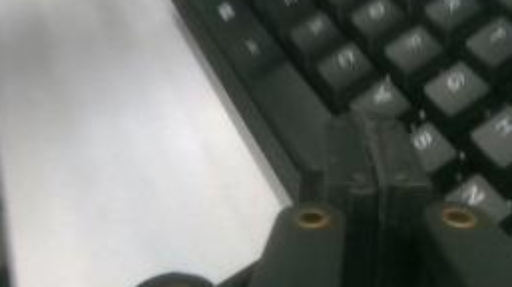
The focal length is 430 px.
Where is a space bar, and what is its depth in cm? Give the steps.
Location: (295, 112)
Opposite edges: (275, 132), (322, 101)
Apparent span = √((322 - 275)² + (132 - 101)²) = 56 px
Physical span ≈ 1.7 cm
Distance = focal length · physical span / apparent span = 430 · 1.7 / 56 = 13.1 cm
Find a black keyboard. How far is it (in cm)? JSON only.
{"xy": [421, 4], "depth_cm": 14.2}
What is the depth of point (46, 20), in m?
0.219
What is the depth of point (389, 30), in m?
0.138
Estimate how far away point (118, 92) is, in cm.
18.1
